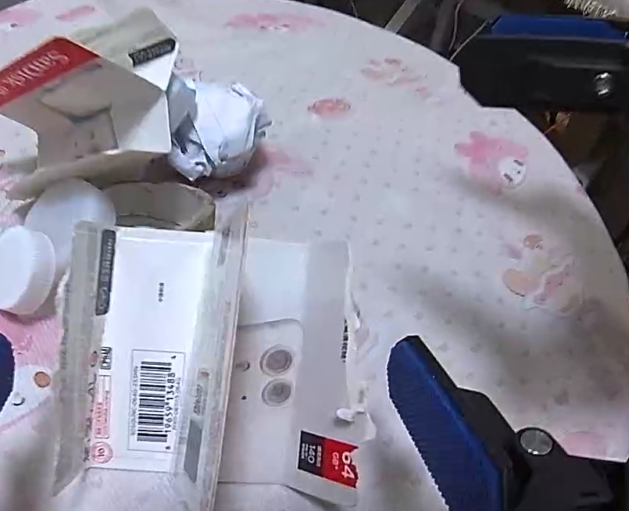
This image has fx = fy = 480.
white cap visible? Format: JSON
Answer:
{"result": true}
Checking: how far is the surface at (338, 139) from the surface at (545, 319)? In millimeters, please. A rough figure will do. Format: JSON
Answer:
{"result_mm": 143}
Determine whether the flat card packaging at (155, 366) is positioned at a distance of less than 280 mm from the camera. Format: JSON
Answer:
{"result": true}
